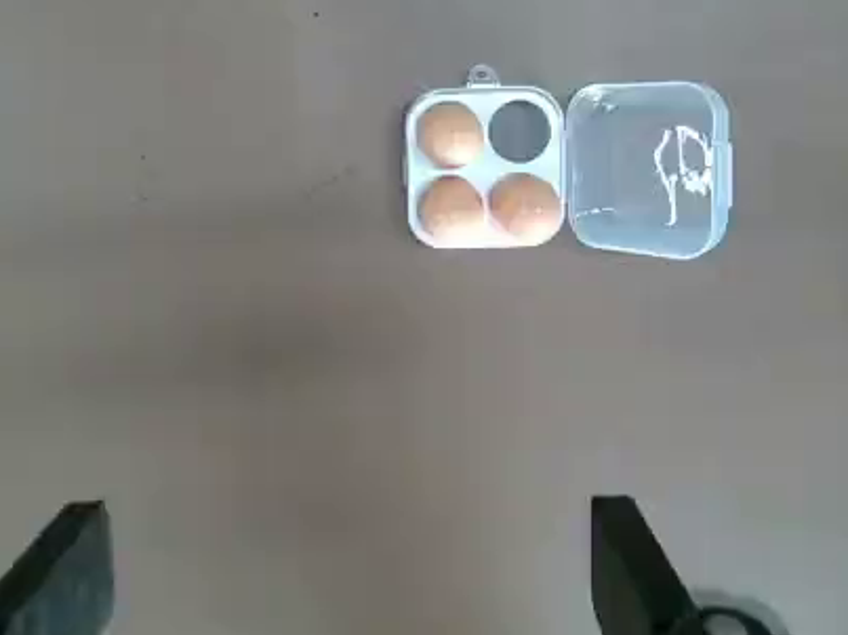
Vertical TCP aim correction toward the carton @ (562, 169) (wrist cam)	Up
the carton @ (562, 169) left or right of hand	Right
range to the carton @ (562, 169)	52.9 cm
